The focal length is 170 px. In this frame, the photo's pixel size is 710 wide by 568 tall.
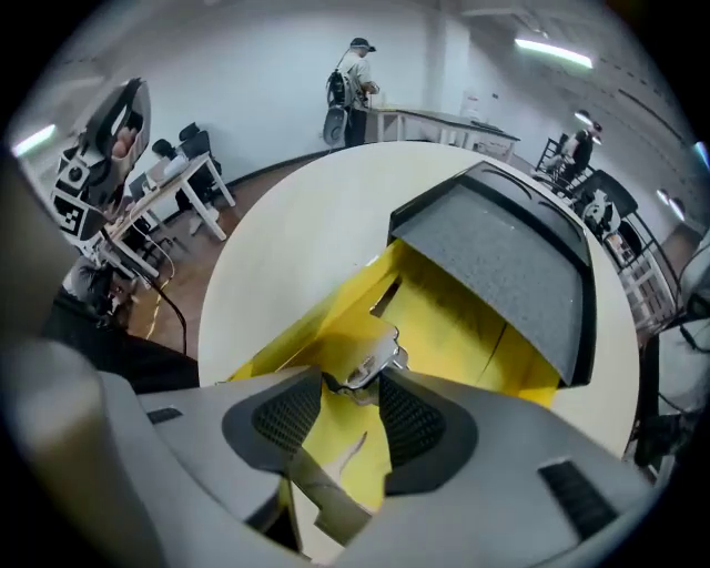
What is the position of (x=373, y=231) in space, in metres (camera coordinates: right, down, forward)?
(0.026, -0.068, 0.222)

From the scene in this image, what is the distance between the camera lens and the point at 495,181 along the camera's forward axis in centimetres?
15.5

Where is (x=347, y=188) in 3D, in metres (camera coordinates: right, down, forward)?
(-0.012, -0.175, 0.289)

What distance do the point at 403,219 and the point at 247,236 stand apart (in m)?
0.245

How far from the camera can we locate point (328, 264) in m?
0.197

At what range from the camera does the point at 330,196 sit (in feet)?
0.913

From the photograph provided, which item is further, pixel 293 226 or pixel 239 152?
pixel 239 152

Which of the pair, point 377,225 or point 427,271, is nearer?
point 427,271

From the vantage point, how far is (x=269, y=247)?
225mm

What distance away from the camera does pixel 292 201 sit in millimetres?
283

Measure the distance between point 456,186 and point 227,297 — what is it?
31.8 centimetres

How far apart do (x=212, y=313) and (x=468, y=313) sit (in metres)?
0.299

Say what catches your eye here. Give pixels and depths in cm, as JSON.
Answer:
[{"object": "open yellow container", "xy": [449, 316], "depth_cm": 14.2}]

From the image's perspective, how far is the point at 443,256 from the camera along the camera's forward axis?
0.378 ft

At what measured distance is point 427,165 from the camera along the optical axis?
33.9 cm

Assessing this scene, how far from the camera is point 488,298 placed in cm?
9.4

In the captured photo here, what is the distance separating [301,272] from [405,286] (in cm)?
12.1

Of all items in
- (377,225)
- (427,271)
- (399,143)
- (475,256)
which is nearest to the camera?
(475,256)
